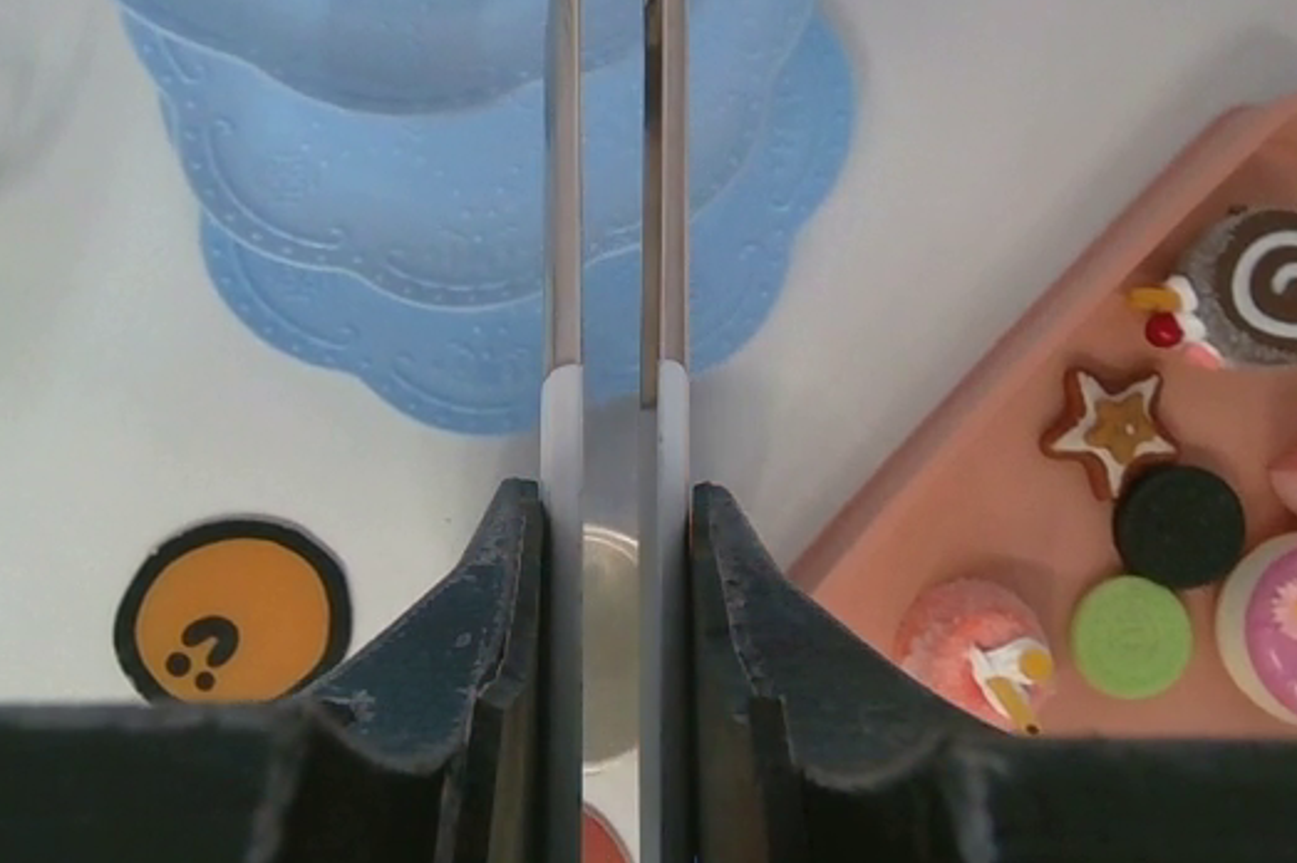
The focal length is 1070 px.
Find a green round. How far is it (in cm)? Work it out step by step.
Pixel: (1129, 631)
Endpoints: (1132, 576), (1132, 698)
Size in the image = 698 - 576 = 122 px
Physical size ~ 4.5 cm
Distance = focal length * physical size / size in the image = 1070 * 4.5 / 122 = 39.5 cm
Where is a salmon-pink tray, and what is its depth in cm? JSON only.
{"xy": [968, 507], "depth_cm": 40.6}
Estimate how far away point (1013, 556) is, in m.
0.406
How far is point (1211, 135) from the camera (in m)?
0.421
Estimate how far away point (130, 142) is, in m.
0.424
